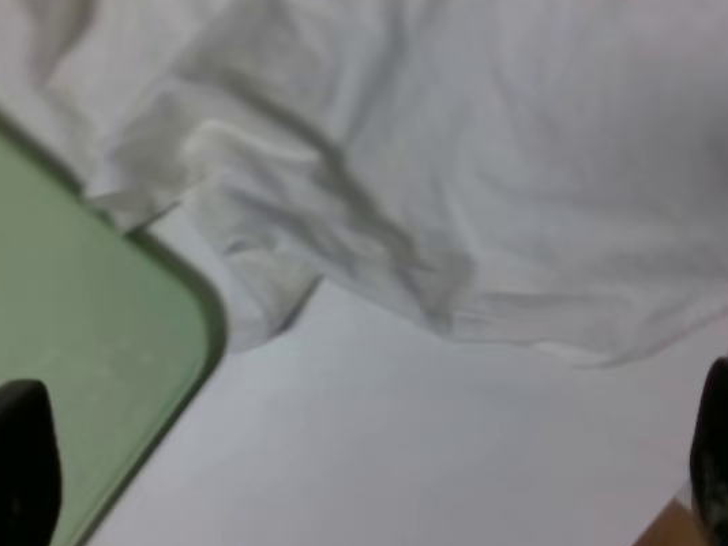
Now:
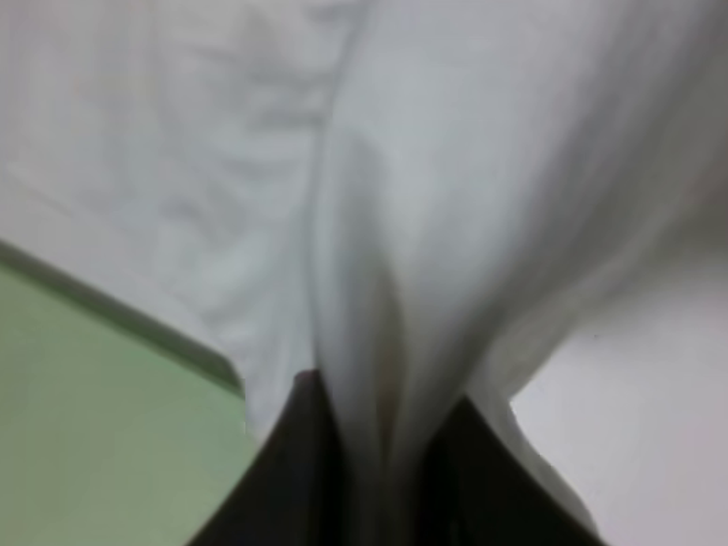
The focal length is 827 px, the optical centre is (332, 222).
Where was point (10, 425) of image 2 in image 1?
out of view
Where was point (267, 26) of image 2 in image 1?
out of view
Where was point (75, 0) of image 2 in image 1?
out of view
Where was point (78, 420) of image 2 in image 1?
out of view
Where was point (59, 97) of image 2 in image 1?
out of view
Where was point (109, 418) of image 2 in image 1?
out of view
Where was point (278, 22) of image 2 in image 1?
out of view
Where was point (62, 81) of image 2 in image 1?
out of view
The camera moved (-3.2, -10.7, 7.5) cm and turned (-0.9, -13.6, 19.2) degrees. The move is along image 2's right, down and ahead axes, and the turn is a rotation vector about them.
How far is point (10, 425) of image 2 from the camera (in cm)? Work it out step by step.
In image 1: out of view, so can't triangulate
Estimated depth: about 44.7 cm
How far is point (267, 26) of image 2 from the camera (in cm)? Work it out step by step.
In image 1: out of view, so can't triangulate
Estimated depth: about 35.6 cm
